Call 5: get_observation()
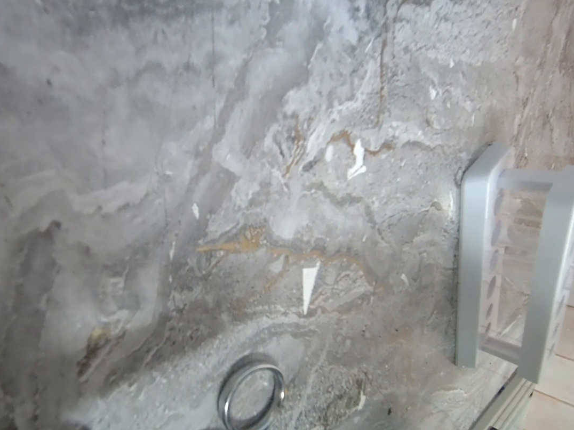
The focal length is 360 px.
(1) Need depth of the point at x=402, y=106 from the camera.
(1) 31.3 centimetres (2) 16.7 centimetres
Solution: 2
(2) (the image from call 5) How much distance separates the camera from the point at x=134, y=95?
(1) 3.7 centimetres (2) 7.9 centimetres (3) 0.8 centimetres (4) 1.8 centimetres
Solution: 2
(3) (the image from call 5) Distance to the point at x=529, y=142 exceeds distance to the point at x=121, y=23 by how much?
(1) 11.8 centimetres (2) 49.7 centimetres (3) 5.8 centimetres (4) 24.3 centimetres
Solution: 4
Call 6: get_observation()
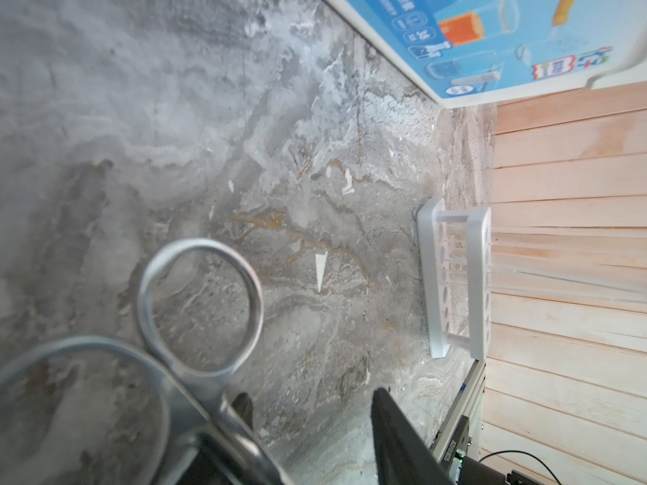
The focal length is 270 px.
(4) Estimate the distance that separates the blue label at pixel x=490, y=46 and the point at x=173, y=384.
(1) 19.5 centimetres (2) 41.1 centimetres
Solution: 1
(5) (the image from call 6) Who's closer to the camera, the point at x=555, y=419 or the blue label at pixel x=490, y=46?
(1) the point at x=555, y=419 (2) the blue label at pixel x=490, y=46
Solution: 2
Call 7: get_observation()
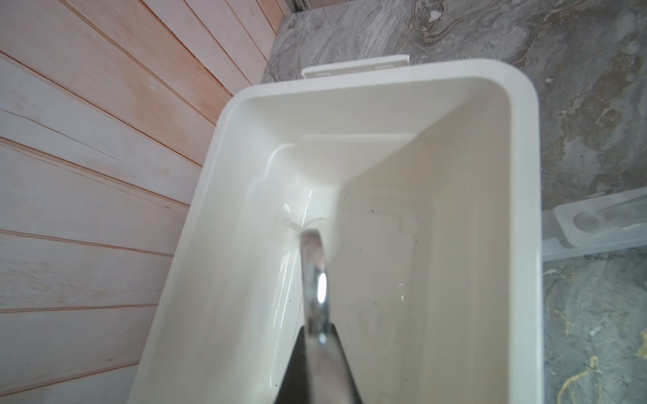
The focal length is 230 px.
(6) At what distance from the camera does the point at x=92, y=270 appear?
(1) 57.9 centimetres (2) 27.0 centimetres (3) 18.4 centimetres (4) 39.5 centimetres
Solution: 2
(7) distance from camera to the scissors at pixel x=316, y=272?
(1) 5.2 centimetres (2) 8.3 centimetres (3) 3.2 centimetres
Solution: 2
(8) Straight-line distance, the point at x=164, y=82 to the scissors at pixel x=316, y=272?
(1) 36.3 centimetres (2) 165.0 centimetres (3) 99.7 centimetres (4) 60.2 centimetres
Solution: 1
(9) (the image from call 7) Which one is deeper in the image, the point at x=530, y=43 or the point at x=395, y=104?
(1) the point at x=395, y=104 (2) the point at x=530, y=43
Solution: 2
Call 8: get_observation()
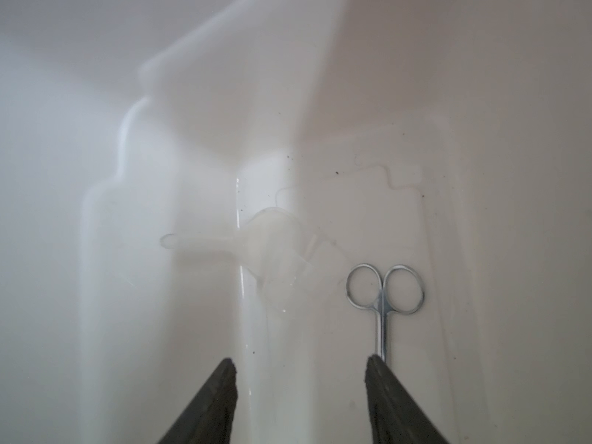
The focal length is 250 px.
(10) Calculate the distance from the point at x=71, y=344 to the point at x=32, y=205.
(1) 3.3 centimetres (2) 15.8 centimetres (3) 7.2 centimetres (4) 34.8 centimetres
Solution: 3
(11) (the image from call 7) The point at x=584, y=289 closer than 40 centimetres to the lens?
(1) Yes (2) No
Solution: 1
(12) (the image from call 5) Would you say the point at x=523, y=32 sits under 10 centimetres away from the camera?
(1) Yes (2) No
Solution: 2
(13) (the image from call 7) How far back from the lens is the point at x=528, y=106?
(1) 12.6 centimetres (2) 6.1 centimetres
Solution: 1
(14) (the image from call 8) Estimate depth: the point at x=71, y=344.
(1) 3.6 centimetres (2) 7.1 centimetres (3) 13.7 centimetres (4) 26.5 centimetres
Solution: 3
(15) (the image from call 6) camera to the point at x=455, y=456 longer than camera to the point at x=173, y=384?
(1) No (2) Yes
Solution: 2
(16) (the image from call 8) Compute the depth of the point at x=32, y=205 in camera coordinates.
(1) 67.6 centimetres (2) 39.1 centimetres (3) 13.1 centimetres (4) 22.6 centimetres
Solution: 3
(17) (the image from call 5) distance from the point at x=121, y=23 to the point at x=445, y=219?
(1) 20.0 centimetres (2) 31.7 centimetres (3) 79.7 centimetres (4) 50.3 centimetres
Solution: 1
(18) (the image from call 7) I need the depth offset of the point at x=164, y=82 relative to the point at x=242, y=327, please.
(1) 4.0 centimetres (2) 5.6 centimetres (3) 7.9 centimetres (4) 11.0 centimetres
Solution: 3
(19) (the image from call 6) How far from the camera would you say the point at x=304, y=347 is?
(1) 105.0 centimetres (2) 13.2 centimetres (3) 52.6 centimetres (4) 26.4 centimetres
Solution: 2
